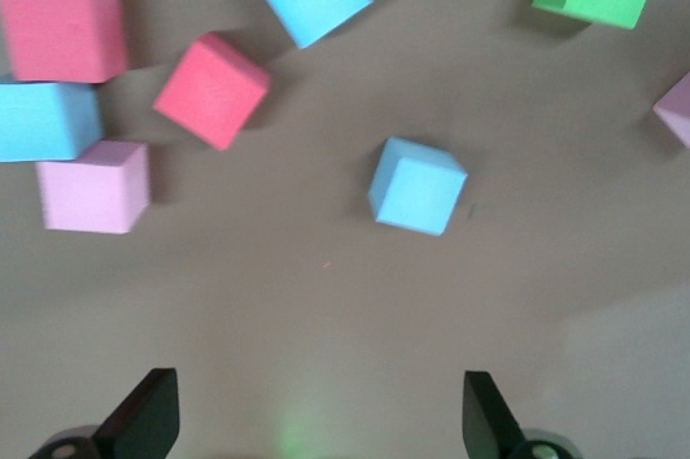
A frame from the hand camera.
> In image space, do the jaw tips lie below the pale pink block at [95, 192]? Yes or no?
yes
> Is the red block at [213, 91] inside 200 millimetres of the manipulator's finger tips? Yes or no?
no
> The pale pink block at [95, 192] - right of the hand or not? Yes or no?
no
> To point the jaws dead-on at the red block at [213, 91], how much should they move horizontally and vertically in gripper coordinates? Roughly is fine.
left by 9 centimetres, up by 13 centimetres
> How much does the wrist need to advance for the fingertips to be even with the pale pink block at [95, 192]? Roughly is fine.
24 centimetres
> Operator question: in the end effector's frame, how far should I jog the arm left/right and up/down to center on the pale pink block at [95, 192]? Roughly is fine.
left by 20 centimetres, up by 6 centimetres
